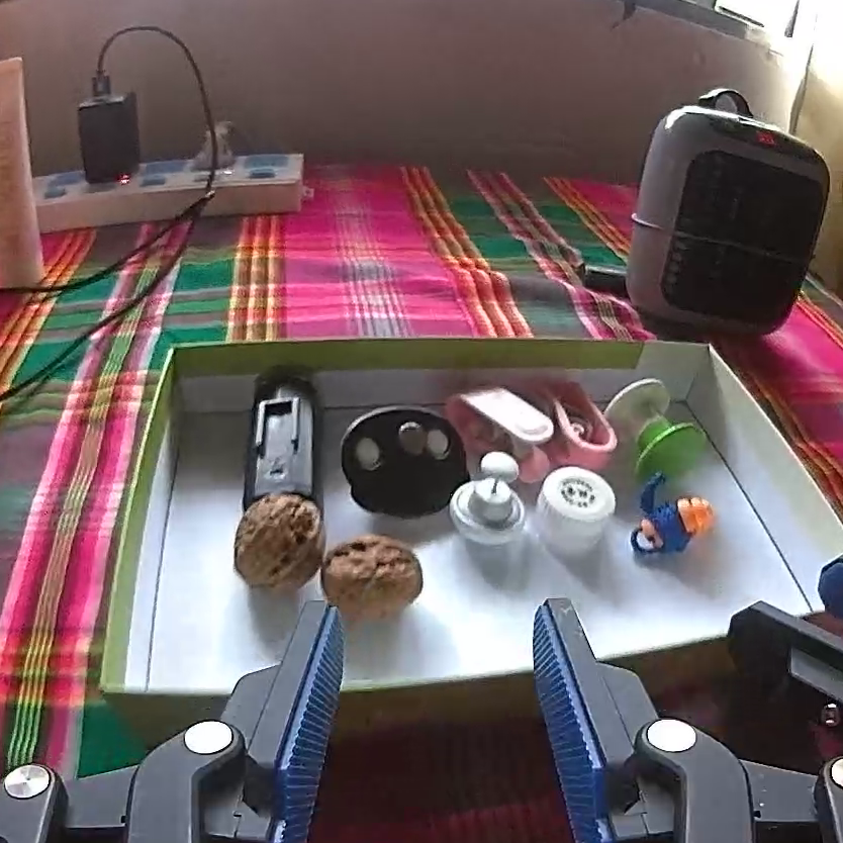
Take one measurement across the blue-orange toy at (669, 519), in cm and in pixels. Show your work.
True size ≈ 2.5 cm
Opposite edges: (649, 555), (683, 497)
Size in the image = sqrt((683 - 649)^2 + (555 - 497)^2) = 67 px
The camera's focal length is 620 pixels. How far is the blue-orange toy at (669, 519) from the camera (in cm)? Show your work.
Depth = focal length * true size / size in the image = 620 * 2.5 / 67 = 23.1 cm
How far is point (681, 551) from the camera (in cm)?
22.3
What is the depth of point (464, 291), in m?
0.348
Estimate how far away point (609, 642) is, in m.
0.192
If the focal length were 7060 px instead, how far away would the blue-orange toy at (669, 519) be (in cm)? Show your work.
Depth = focal length * true size / size in the image = 7060 * 2.5 / 67 = 263.4 cm
